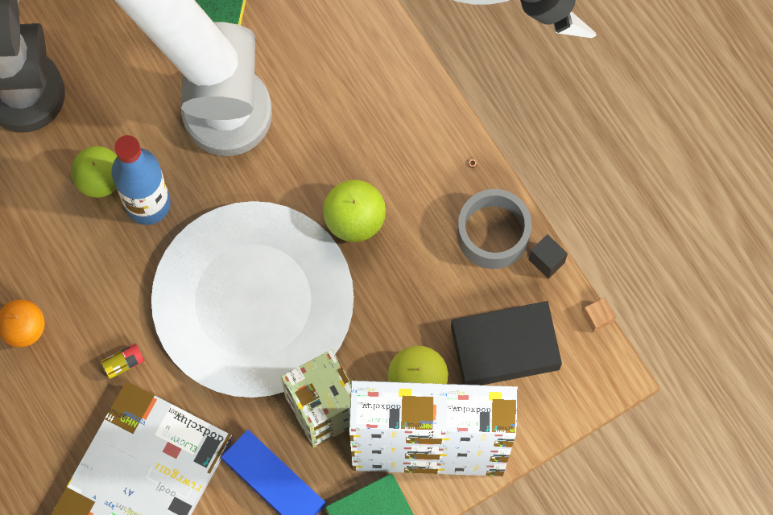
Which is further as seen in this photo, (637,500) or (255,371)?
(637,500)

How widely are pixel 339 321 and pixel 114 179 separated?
1.113ft

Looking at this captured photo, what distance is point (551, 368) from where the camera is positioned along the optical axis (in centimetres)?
274.1

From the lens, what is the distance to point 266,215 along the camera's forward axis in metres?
2.806

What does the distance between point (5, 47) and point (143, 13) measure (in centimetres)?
18.2

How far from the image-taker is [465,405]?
2.460m

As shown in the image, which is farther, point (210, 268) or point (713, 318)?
point (713, 318)

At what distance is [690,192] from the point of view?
12.214 feet

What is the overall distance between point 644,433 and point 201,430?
110.9 cm

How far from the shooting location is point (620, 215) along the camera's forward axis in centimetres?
371.2

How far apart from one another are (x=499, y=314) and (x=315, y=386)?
269mm

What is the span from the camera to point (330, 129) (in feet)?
9.350

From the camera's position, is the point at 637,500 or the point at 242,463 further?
the point at 637,500

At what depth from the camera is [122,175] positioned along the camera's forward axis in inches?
104.68

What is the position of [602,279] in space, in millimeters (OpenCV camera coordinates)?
(366, 38, 3682)

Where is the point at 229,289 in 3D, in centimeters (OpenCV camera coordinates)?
(-20.2, 4.1, 278.8)

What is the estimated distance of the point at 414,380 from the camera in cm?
269.2
